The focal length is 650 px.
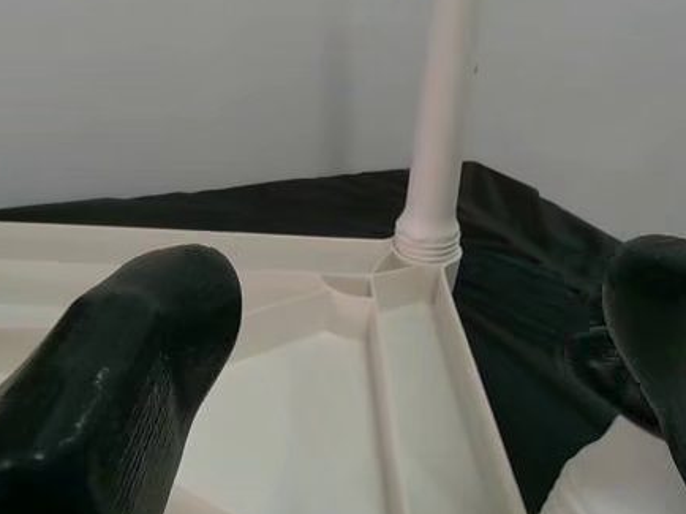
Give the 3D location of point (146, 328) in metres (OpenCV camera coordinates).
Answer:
(-0.021, 0.008, 0.071)

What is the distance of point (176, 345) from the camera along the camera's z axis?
7.7 cm

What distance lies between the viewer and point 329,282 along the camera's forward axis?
40.0cm

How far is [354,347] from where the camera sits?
366 millimetres

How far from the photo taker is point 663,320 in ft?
0.28

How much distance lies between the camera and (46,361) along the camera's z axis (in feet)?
0.21

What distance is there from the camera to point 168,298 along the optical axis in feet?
0.26

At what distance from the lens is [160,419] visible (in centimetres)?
7.3

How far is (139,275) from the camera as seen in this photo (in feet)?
0.27

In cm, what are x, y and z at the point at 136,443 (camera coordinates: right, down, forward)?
(-2.1, 1.9, 6.7)

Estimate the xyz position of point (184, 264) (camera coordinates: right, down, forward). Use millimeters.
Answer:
(-22, 1, 90)

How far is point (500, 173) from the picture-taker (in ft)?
2.30
